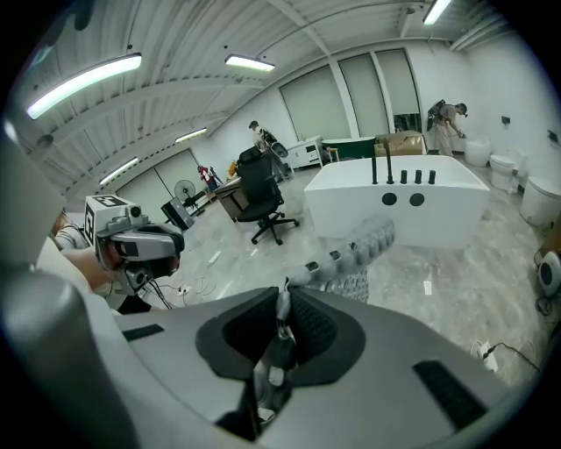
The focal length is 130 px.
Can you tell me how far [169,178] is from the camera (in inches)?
163.11

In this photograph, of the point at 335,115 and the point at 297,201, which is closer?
the point at 297,201

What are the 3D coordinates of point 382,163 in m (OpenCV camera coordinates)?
(0.953, -0.579, 1.037)

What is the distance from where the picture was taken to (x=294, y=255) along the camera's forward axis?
1349 millimetres

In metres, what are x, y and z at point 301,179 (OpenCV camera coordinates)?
(0.464, -1.110, 3.203)

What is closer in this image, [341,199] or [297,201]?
[341,199]

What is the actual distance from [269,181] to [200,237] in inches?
88.55

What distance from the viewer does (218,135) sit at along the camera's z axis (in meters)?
4.76

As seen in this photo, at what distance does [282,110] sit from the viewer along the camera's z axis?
10.488 feet

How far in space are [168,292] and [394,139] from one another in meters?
4.57

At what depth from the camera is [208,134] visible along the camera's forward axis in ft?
15.88

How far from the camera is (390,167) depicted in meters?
0.68

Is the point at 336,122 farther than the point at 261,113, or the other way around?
the point at 261,113

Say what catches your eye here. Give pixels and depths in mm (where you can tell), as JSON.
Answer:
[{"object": "mat", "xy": [355, 253]}, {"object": "white bathtub", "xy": [394, 206], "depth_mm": 791}]

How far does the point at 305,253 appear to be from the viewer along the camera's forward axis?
1.31 m

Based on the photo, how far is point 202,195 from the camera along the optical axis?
4.83 meters

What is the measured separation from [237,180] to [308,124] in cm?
295.0

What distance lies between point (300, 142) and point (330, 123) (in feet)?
3.31
